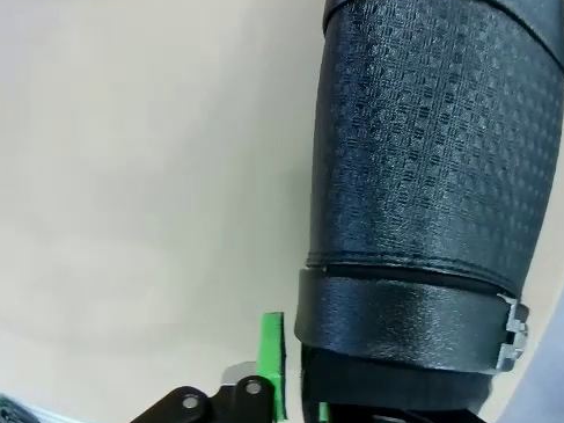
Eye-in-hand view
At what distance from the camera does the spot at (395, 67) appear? 10.3 cm
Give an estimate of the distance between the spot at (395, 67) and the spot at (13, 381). 46.2 cm
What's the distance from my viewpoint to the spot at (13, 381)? 35.9 cm
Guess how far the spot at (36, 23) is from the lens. 16.0 cm
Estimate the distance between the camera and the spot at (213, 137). 17.7 cm
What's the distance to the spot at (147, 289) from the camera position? 23.4 cm
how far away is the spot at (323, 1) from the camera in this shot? 14.0 cm
